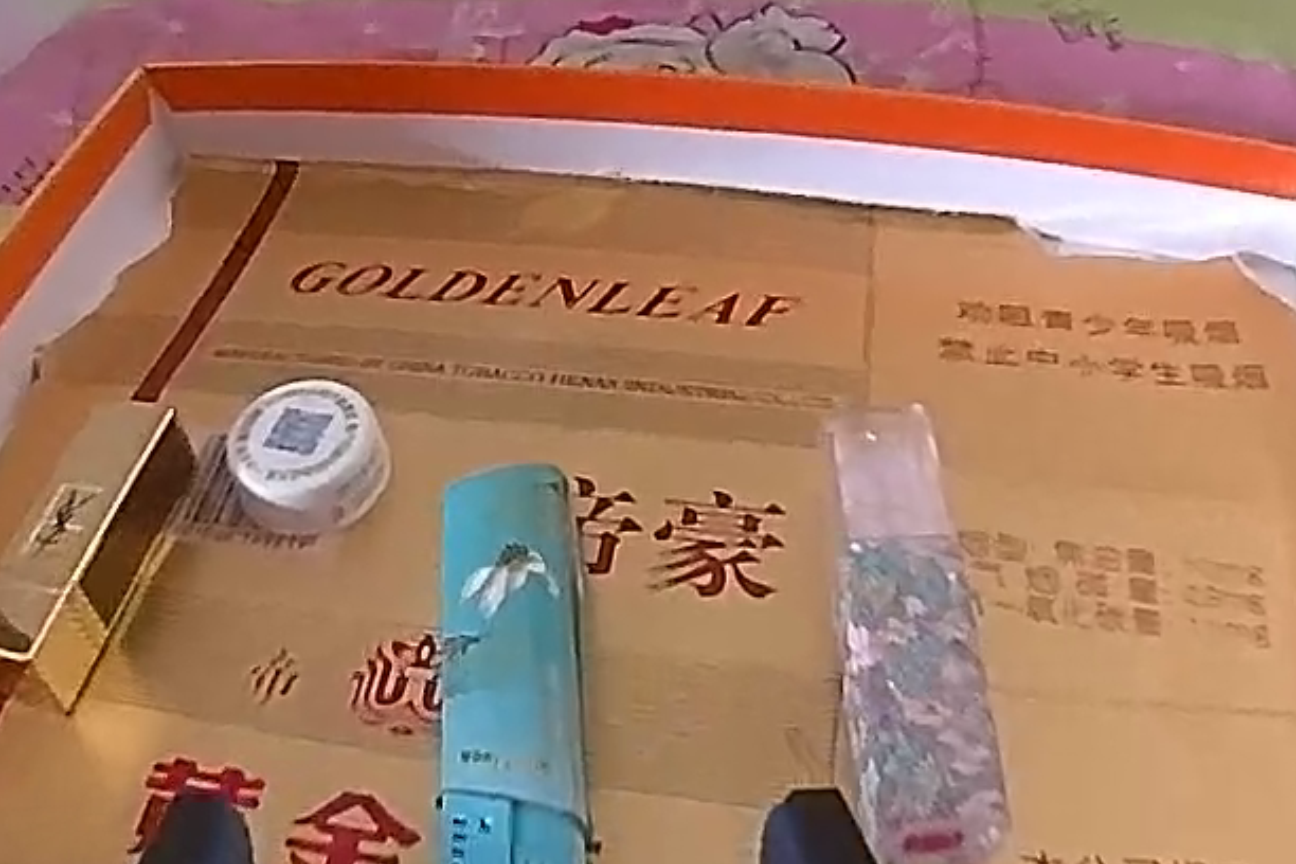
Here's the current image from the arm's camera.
1. If a robot that mixes up left and right were told to grab the one on the left in this view, which of the white jar or the teal lighter would it grab?
the teal lighter
2. A curtain drawn sideways across the camera's view hides the white jar sooner than the glitter tube. Was it drawn from the left or right?
left
3. In an upside-down mirrored copy of this picture, flipped only top to bottom, which half holds the glitter tube: right or left?
right
